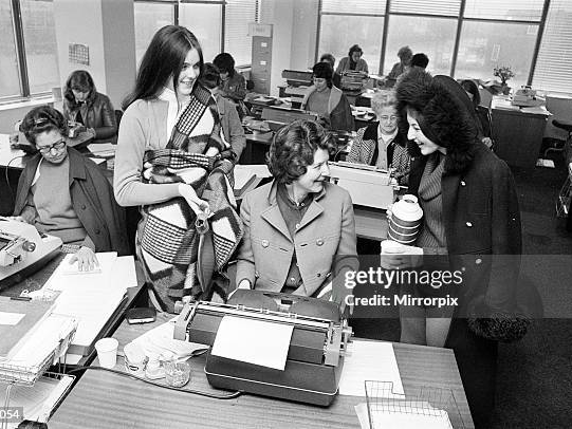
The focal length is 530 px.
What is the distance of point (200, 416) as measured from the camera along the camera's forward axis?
136cm

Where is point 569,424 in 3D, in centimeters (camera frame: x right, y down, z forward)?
(132, 98, 250)

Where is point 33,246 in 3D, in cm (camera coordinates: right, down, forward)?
(-92, 12, 191)

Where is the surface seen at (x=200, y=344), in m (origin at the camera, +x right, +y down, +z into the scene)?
(-0.25, 0.38, 1.55)

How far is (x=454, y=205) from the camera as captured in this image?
1858 millimetres

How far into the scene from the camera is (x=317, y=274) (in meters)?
2.05

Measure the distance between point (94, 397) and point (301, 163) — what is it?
106 centimetres

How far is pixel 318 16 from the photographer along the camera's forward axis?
912 centimetres

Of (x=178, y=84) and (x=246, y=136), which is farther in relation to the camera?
(x=246, y=136)

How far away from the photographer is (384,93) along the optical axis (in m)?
3.37

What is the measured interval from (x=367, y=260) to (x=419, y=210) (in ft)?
1.87

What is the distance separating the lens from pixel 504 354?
3014 millimetres

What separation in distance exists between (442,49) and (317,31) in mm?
2144

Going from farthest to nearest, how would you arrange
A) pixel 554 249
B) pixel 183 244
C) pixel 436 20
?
pixel 436 20 → pixel 554 249 → pixel 183 244

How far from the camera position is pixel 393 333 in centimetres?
316

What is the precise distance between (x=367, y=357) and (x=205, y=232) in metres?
0.77

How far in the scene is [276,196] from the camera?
2.11 metres

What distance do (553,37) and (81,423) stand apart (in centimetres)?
839

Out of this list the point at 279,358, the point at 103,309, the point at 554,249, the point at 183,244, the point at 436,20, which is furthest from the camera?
the point at 436,20

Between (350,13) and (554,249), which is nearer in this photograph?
(554,249)

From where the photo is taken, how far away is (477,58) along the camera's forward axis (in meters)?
8.27

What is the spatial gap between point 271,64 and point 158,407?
7.43 metres
